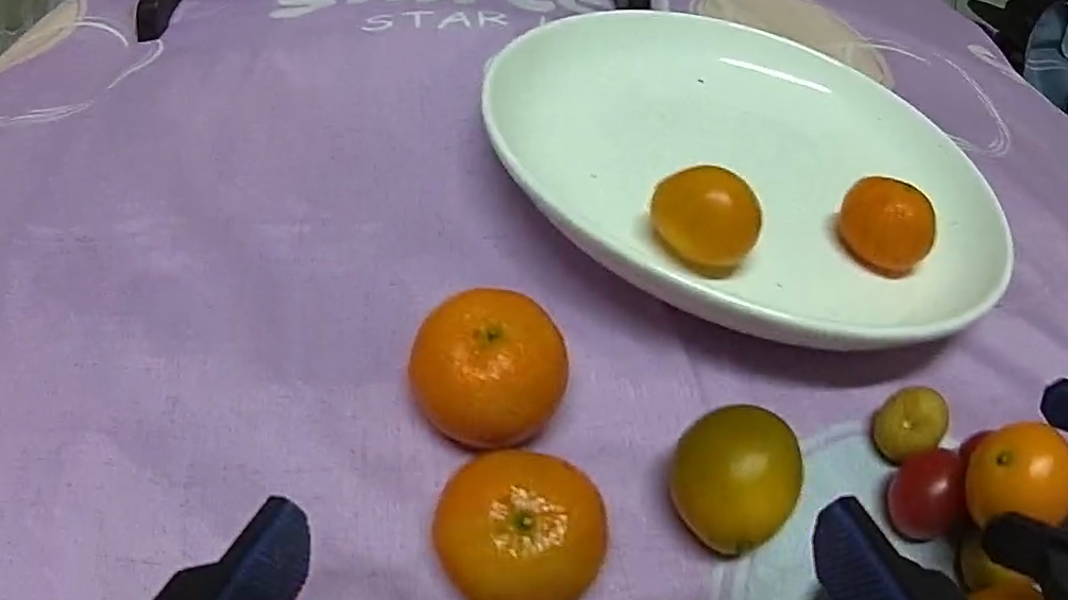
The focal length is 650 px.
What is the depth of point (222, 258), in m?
0.220
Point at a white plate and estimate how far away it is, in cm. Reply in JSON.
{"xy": [597, 106], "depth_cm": 31.6}
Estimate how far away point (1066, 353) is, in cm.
25.3
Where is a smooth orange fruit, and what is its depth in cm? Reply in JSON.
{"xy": [520, 524], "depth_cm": 14.5}
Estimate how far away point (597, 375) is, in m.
0.212
